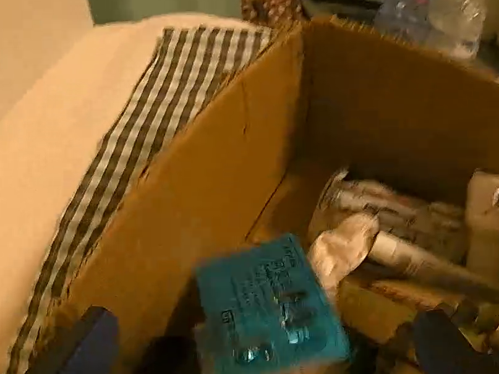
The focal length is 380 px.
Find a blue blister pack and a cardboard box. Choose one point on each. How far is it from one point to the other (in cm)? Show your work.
Blue blister pack: at (271, 316), depth ≈ 19.7 cm
Cardboard box: at (333, 96), depth ≈ 27.0 cm
Gap across the image ≈ 14.8 cm
Depth gap = 27.0 - 19.7 = 7.3 cm
Distance = √(gap across the image² + depth gap²) = √(14.8² + 7.3²) = 16.5 cm
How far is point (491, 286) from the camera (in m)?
0.231
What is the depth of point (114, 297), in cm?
16.0
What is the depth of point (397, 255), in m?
0.252
